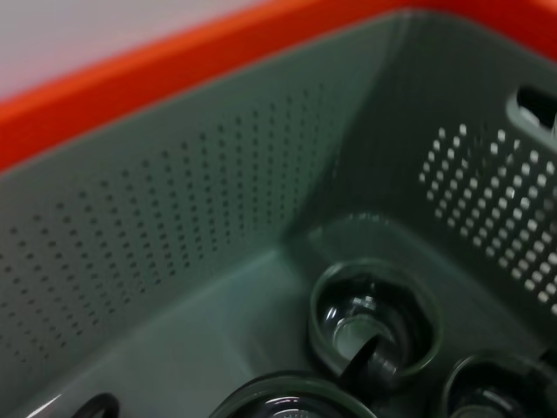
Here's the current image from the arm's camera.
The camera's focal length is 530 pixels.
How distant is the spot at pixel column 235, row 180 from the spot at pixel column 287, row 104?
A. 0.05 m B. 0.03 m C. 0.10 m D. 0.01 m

A.

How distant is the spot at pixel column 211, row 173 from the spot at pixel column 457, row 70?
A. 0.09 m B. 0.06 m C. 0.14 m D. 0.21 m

C.

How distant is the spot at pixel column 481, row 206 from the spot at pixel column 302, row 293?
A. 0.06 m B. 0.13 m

B.

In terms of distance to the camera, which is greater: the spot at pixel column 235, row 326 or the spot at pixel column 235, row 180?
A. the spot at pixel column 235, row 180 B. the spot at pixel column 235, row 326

B.

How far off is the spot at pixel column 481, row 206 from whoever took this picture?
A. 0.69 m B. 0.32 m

B.

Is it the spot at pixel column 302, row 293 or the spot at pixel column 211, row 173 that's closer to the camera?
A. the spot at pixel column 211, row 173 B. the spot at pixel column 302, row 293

A.

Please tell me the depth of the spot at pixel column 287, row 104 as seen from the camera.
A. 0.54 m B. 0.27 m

B.

